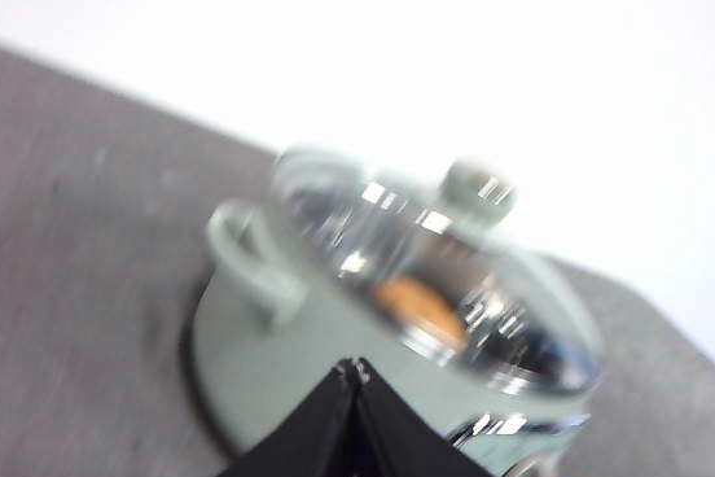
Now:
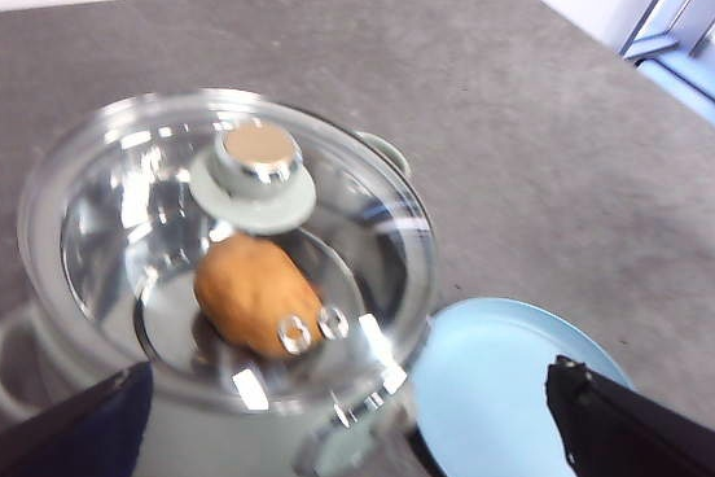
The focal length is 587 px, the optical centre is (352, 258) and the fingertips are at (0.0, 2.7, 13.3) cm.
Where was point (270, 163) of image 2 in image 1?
[496, 180]
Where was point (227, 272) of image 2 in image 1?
[401, 292]
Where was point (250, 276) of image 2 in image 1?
[419, 303]
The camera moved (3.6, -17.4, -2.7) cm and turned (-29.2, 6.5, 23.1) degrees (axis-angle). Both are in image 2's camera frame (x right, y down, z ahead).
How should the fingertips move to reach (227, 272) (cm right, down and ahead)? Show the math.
Match in image 1: (401, 292)
Lens distortion: small
With the camera's turn undone = (401, 292) rotated by (29.2, -6.5, -23.1) degrees = (281, -29)
Shift in y = -29 - 272 = -301 px
Pixels from centre = -29 - 258 = -287 px
Depth = (focal length · move down - pixels from centre · move ahead) / shift = (587 · (-17.4) - (-287) · (-2.7)) / (-301) = (-10213.8 - 774.9) / (-301) = -10988.7 / (-301) = 36.5 cm
Right of the camera = (x - centre x) · depth / focal length = (227 - 352) · 36.5 / 587 = -7.8 cm
Down from the camera = (y - centre y) · depth / focal length = (272 - 258) · 36.5 / 587 = 0.9 cm
From the fingertips = (right, down, depth) - fingertips = (-7.8, 0.9, 36.5) - (0.0, 2.7, 13.3) = (-7.8, -1.8, 23.2) cm
Between the fingers? no
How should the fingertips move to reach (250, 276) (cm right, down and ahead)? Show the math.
Match in image 1: (419, 303)
Lens distortion: small
With the camera's turn undone = (419, 303) rotated by (29.2, -6.5, -23.1) degrees = (305, -24)
Shift in y = -24 - 276 = -300 px
Pixels from centre = -24 - 258 = -282 px
Depth = (focal length · move down - pixels from centre · move ahead) / shift = (587 · (-17.4) - (-282) · (-2.7)) / (-300) = (-10213.8 - 761.4) / (-300) = -10975.2 / (-300) = 36.6 cm
Right of the camera = (x - centre x) · depth / focal length = (250 - 352) · 36.6 / 587 = -6.4 cm
Down from the camera = (y - centre y) · depth / focal length = (276 - 258) · 36.6 / 587 = 1.1 cm
From the fingertips = (right, down, depth) - fingertips = (-6.4, 1.1, 36.6) - (0.0, 2.7, 13.3) = (-6.4, -1.6, 23.3) cm
Between the fingers? no
